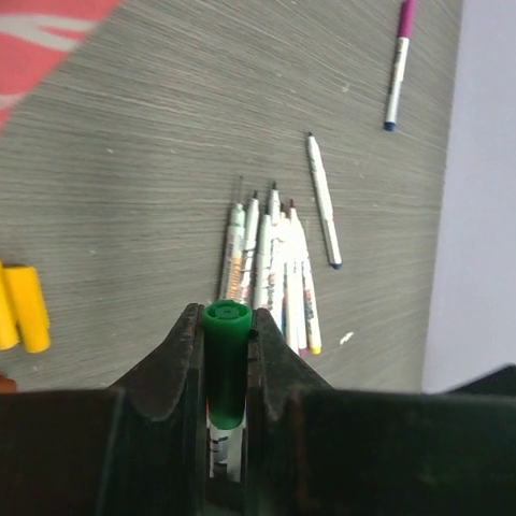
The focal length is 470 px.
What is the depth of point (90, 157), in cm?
23.2
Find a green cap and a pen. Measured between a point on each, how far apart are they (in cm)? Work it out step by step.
Green cap: at (226, 314), depth ≈ 11.6 cm
Pen: at (320, 185), depth ≈ 39.4 cm
Offset in the image plane ≈ 11.0 cm
Depth offset = 39.4 − 11.6 = 27.8 cm
Total distance = √(offset in the image plane² + depth offset²) = √(11.0² + 27.8²) = 29.9 cm
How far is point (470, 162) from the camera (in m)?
0.67
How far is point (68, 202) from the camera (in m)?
0.23
